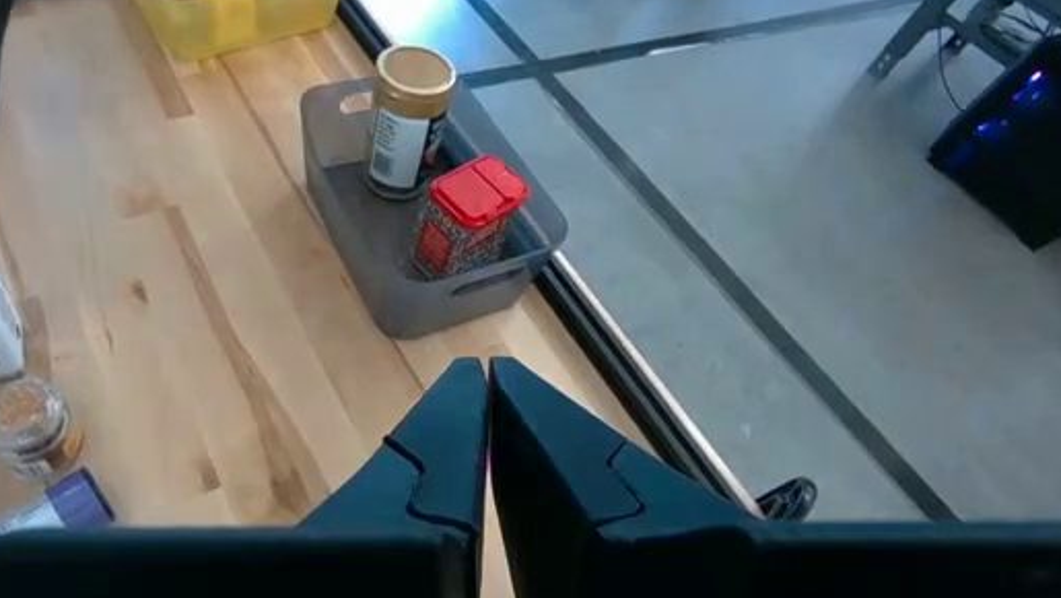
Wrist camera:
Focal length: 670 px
[request] width of the tan-lidded jar @ (419, 75)?
1. 0.05 m 2. 0.11 m
[reply] 1. 0.05 m
[request] Need the tan-lidded jar @ (419, 75)'s length.
1. 0.12 m 2. 0.03 m 3. 0.06 m 4. 0.24 m
[reply] 1. 0.12 m
[request] Tell me the distance from the camera to the grey bin.
1. 1.01 m 2. 0.30 m 3. 0.67 m 4. 0.44 m
[reply] 4. 0.44 m
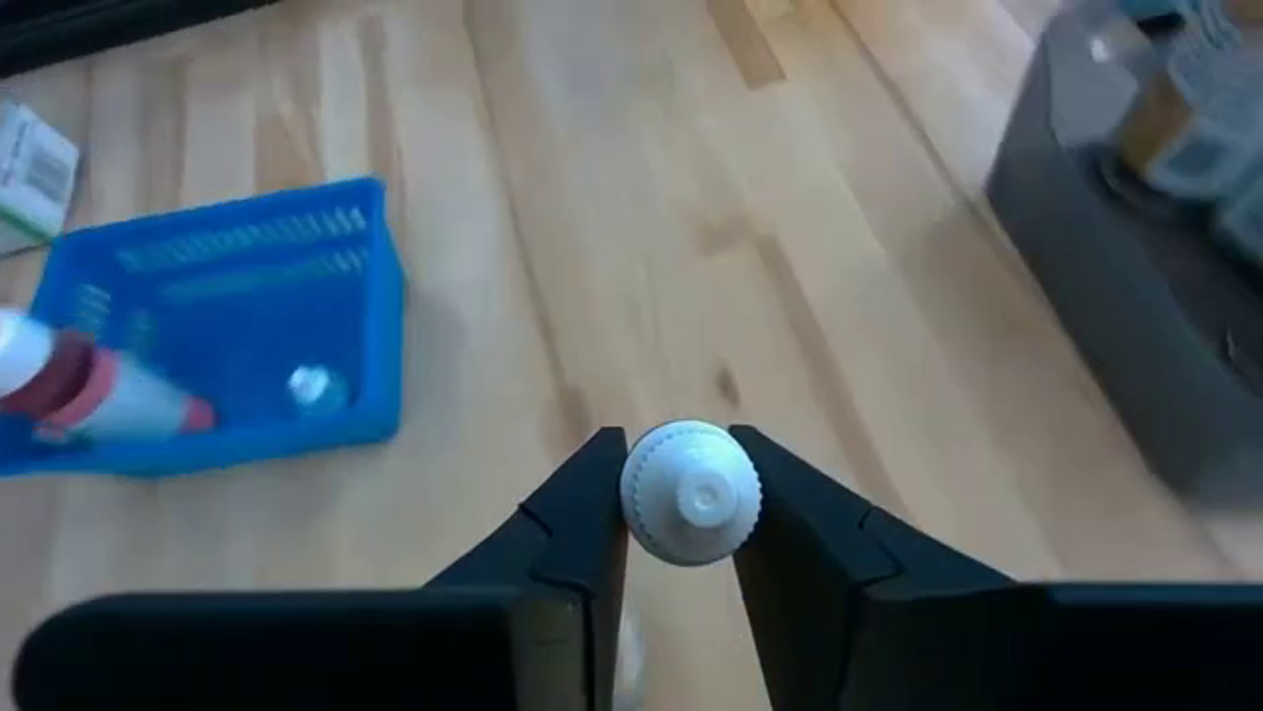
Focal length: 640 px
[request] width of the white cap @ (691, 490)? (in meters) A rough figure will do.
[reply] 0.02 m
[request] Tell me the distance from the camera to the white cap @ (691, 490).
1. 0.14 m 2. 0.04 m 3. 0.08 m
[reply] 3. 0.08 m
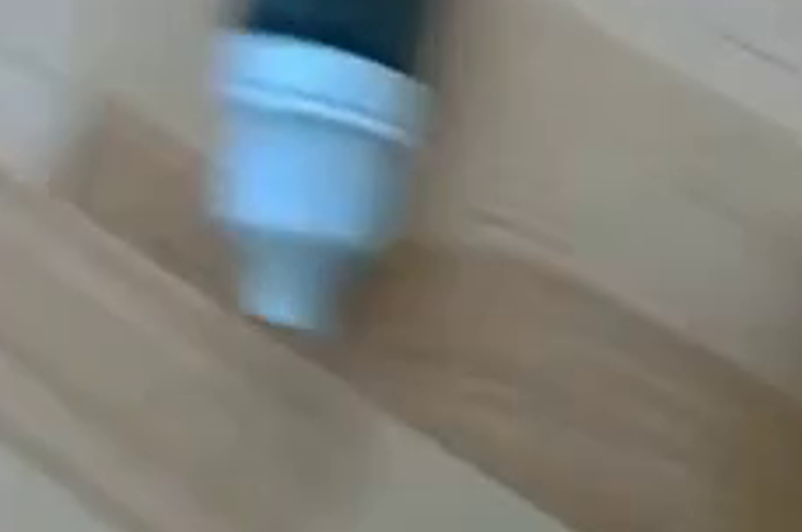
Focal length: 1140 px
[request] Tell me the distance from the camera to the white cap @ (320, 110).
1. 0.10 m 2. 0.05 m 3. 0.21 m
[reply] 1. 0.10 m
